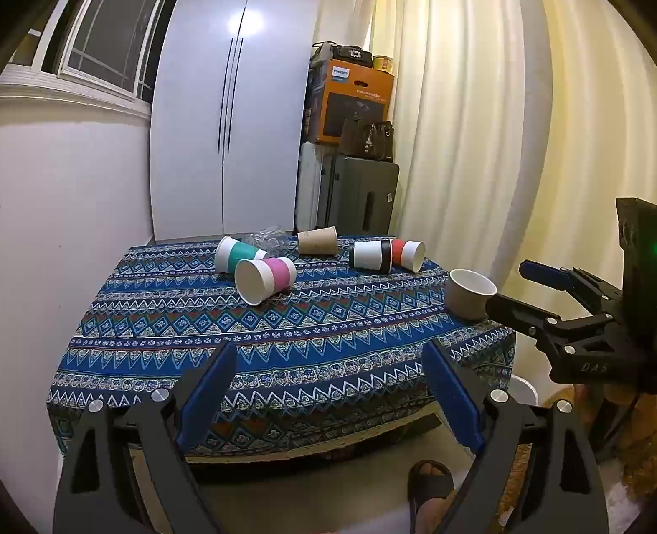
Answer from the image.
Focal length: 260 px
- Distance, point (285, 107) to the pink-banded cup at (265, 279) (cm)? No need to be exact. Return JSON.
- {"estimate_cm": 149}
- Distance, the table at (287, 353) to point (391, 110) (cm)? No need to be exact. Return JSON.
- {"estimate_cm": 155}
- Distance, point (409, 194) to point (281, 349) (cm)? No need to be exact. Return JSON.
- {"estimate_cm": 124}
